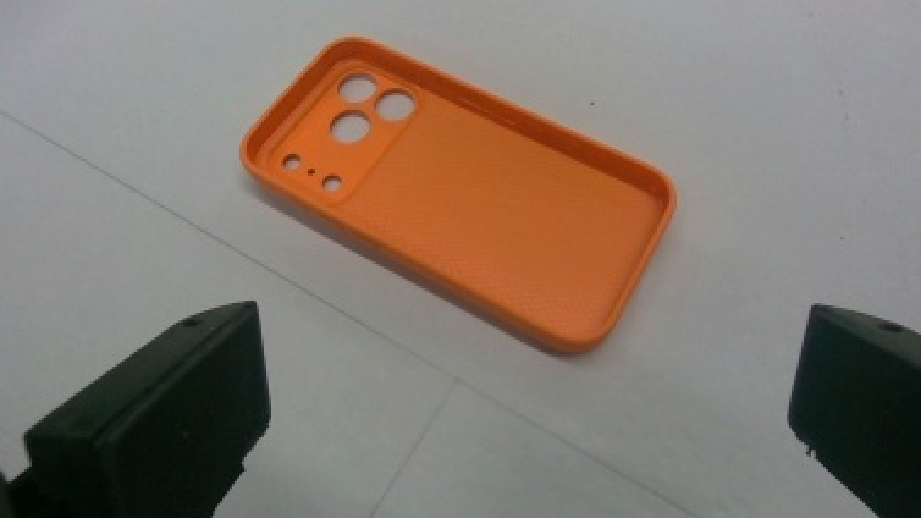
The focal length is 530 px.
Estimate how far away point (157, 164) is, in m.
0.22
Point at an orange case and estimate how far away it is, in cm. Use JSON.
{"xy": [516, 213], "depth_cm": 19.6}
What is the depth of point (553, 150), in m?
0.20
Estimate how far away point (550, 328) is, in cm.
16.9
